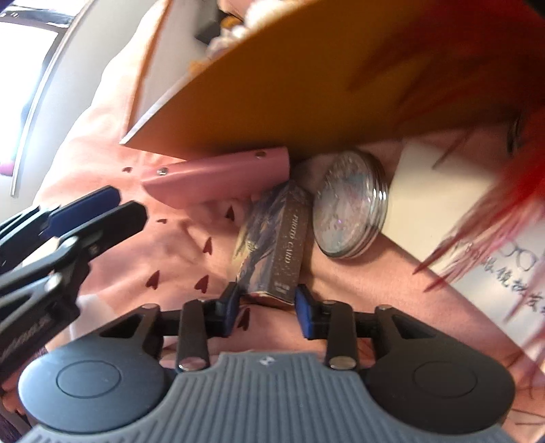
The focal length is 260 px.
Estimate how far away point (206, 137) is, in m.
0.15
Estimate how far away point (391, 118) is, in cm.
12.1
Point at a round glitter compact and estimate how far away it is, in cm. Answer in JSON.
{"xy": [351, 204], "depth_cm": 14.1}
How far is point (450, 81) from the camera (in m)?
0.08
